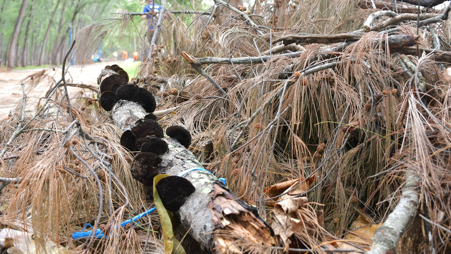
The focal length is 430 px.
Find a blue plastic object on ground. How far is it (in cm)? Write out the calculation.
Pixel: (133, 219)
Opposite edges: (75, 239), (211, 173)
Size in the image = √((211 − 75)² + (239 − 173)²) = 151 px
Actual size ≈ 43.5 cm
Distance = focal length × actual size / size in the image = 430 × 43.5 / 151 = 123.9 cm
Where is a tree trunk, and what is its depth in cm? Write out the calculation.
Pixel: (206, 199)
Opposite edges: (98, 80), (256, 252)
Size in the image = √((256 − 98)² + (252 − 80)²) = 234 px
Actual size ≈ 62.5 cm
Distance = focal length × actual size / size in the image = 430 × 62.5 / 234 = 114.9 cm
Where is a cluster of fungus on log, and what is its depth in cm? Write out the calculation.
Pixel: (151, 145)
Opposite edges: (117, 74), (178, 209)
Size in the image = √((178 − 117)² + (209 − 74)²) = 148 px
Actual size ≈ 47.1 cm
Distance = focal length × actual size / size in the image = 430 × 47.1 / 148 = 136.8 cm
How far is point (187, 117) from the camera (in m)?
1.807
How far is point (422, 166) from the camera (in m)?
1.041
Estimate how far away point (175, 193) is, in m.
1.187
